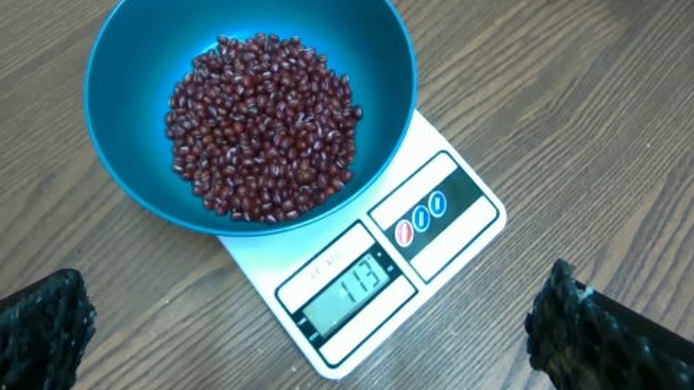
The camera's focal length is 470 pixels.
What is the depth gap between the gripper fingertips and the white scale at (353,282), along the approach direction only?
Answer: Around 139 millimeters forward.
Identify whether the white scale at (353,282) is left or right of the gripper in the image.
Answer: Should be right.
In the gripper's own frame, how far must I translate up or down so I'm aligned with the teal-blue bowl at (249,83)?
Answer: You'd move 29 millimeters down.
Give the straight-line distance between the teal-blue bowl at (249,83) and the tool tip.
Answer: Close to 209 millimeters.
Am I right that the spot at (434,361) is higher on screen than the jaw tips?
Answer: No.
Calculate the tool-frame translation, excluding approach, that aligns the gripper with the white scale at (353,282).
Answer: The gripper should go 20 millimeters right and 130 millimeters down.
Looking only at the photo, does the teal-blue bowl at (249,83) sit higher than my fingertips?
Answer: Yes.
